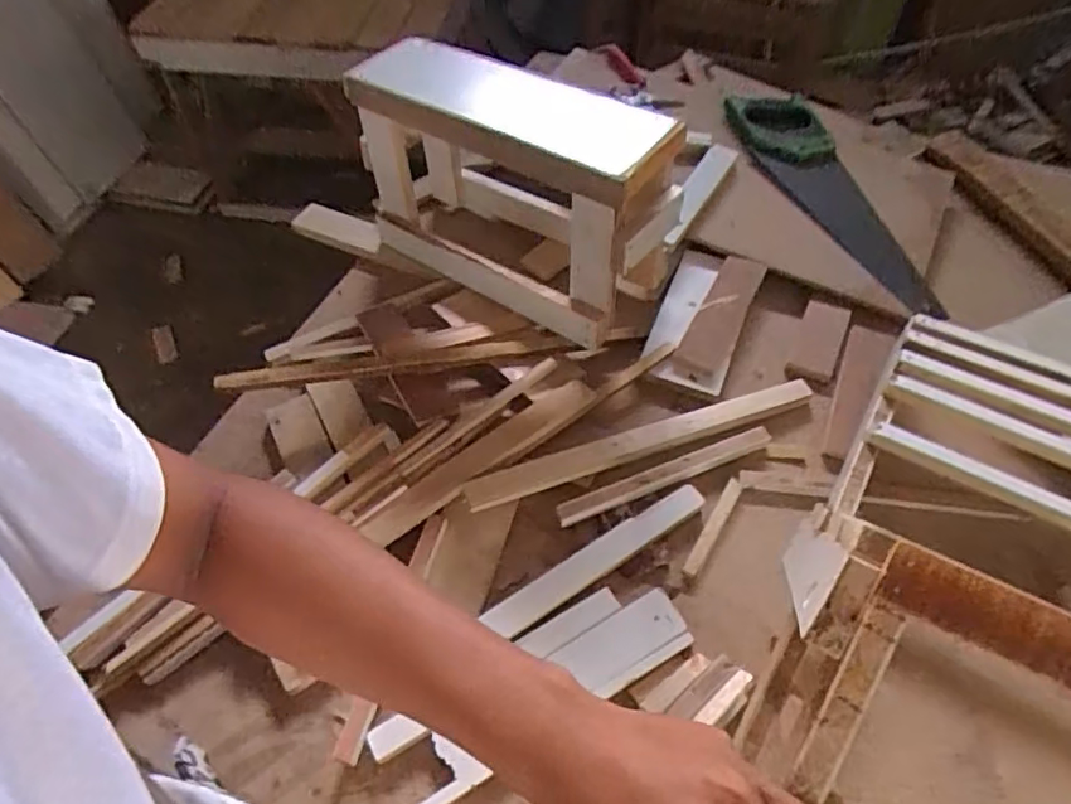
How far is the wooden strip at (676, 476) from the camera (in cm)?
74.6
